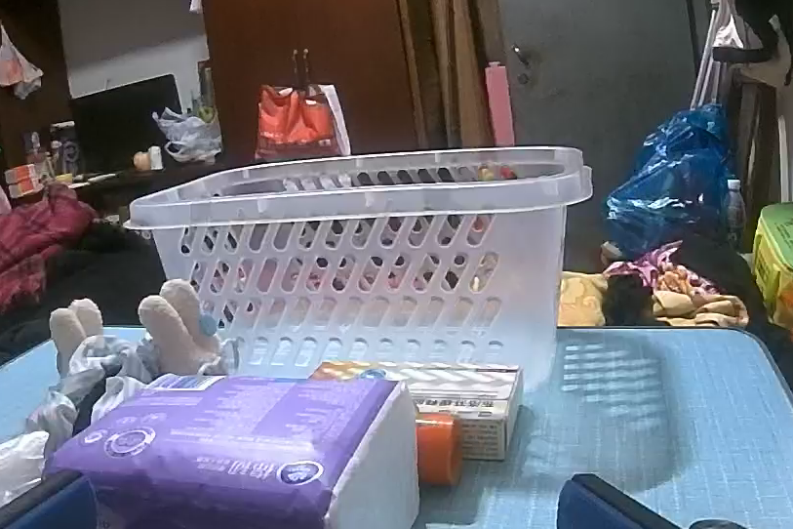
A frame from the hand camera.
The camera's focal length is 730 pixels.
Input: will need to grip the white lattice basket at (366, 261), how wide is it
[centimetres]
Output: Roughly 25.3 centimetres.
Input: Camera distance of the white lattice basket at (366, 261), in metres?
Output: Roughly 0.411 metres.
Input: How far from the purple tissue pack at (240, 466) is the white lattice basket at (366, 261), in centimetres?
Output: Roughly 20.9 centimetres.
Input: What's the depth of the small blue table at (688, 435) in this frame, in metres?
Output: Roughly 0.349 metres.
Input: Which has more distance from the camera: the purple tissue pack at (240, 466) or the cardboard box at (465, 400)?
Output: The cardboard box.
